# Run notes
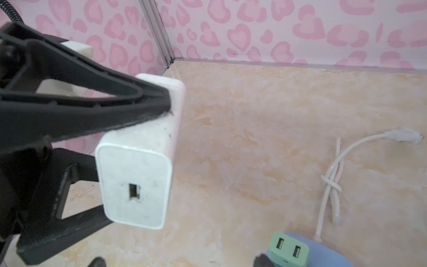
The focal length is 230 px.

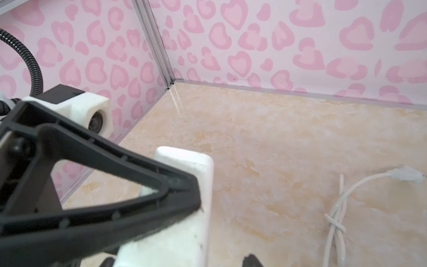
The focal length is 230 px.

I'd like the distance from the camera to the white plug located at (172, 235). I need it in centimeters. 8.0 centimeters
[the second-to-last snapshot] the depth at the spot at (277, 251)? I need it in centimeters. 27.6 centimeters
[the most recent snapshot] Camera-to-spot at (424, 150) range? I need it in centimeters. 45.0 centimeters
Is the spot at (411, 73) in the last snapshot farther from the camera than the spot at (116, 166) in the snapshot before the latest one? yes
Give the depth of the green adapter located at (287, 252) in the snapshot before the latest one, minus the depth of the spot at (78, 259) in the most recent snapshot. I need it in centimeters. 21.0 centimeters
